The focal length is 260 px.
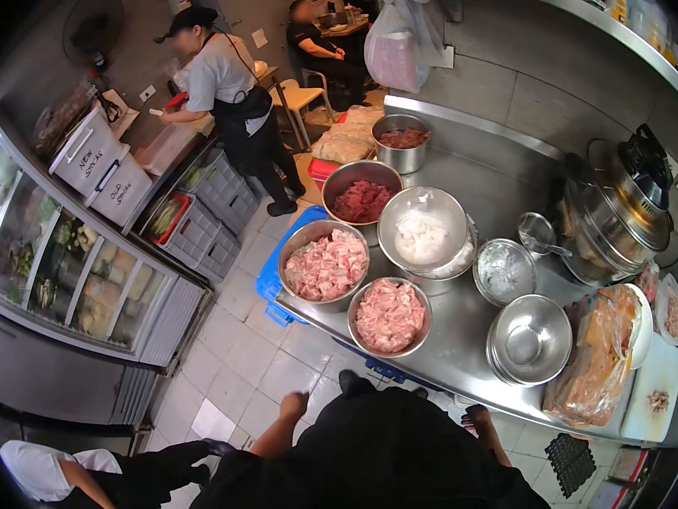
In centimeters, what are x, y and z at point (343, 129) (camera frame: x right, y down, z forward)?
(1.7, -51.9, 99.8)

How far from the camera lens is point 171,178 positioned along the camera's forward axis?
1.24 metres

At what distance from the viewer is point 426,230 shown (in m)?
0.51

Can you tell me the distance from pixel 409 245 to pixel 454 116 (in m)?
0.97

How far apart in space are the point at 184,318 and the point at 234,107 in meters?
1.38

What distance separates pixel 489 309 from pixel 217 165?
1711mm

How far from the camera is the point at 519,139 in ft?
2.06

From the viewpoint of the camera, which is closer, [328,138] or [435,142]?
[435,142]

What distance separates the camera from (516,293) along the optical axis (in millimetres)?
525

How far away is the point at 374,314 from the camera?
519 mm

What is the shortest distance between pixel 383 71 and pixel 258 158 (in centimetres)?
103.8

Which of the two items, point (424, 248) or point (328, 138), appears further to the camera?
point (328, 138)

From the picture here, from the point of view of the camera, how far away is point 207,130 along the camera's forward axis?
130.5cm

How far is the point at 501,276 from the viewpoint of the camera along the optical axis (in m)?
0.56

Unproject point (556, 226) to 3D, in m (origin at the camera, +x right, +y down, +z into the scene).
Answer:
(0.572, -0.076, 0.508)

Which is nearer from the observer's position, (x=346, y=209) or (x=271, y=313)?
(x=346, y=209)

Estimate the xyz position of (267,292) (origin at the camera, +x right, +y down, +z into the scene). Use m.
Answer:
(-0.288, 0.152, 1.012)

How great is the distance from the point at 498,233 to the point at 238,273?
170.1 centimetres

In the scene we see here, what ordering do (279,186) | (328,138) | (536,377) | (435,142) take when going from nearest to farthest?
1. (536,377)
2. (435,142)
3. (328,138)
4. (279,186)

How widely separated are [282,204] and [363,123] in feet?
3.18

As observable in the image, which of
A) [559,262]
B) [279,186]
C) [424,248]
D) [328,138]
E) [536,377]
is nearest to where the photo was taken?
[536,377]

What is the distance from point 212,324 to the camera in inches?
66.20

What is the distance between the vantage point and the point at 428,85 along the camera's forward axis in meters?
0.60
